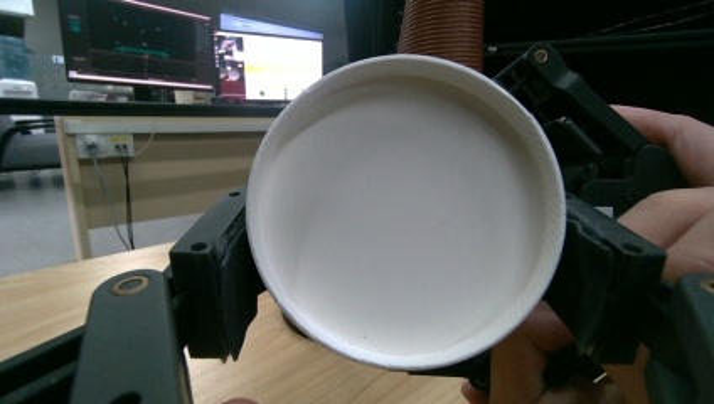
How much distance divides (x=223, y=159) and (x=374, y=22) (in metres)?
0.865

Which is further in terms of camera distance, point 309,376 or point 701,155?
point 309,376

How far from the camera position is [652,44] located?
2.979ft

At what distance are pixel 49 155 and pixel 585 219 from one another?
390.2cm

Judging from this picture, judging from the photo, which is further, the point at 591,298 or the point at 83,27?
the point at 83,27

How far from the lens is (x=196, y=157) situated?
1522 millimetres

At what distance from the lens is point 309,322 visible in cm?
8.0

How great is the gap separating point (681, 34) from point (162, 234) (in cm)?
225.5

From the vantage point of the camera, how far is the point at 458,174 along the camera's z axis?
0.089 m

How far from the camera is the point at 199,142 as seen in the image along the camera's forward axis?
4.968ft

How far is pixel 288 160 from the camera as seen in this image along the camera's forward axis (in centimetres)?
8.9

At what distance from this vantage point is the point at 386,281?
86 millimetres

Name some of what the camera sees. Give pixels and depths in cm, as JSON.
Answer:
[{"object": "cup", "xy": [404, 209], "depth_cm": 8.9}]

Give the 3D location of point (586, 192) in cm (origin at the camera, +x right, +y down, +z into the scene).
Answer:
(8.9, -0.4, 14.1)

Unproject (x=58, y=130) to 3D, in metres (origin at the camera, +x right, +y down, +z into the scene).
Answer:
(-1.062, -0.255, 1.287)

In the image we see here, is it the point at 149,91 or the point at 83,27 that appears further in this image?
the point at 149,91

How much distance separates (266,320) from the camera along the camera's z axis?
1.095ft

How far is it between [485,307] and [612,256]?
0.026m
